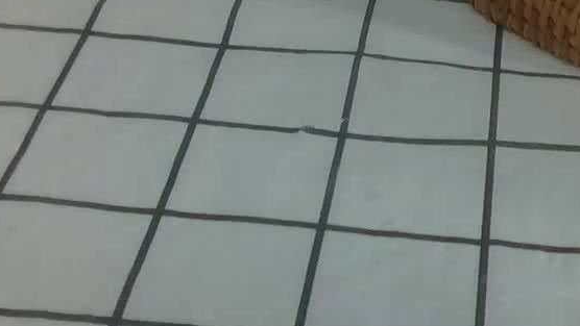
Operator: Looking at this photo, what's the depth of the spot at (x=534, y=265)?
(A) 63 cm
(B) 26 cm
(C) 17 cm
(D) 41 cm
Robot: B
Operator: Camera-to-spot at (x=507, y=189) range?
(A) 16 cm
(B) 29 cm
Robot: B
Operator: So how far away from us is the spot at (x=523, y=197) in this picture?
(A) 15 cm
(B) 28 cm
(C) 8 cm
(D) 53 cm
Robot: B
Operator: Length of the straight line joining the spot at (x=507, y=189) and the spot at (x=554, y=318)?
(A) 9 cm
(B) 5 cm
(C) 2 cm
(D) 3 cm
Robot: B
